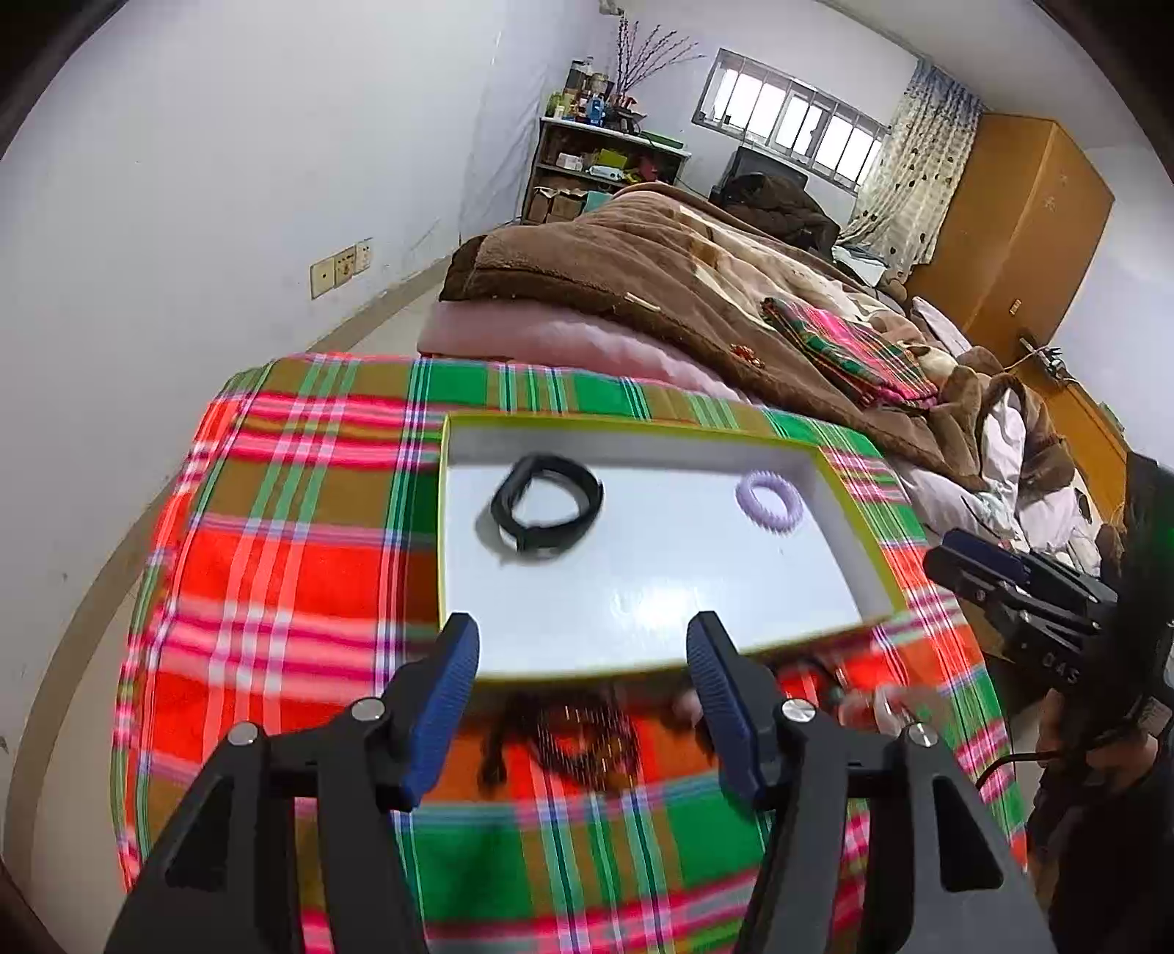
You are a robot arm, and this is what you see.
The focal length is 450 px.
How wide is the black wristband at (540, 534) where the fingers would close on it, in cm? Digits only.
5.1
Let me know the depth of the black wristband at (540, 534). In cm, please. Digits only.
22.6
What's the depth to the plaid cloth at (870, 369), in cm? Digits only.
59.4
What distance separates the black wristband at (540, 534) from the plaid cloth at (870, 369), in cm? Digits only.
65.4
